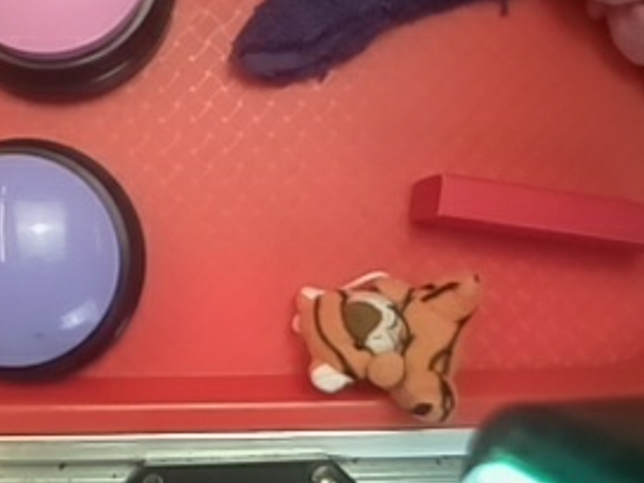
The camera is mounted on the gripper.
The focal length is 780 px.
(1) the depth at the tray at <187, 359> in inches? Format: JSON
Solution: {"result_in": 11.2}
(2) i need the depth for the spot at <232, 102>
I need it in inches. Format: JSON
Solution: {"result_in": 11.4}
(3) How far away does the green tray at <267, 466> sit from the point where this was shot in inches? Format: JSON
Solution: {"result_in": null}
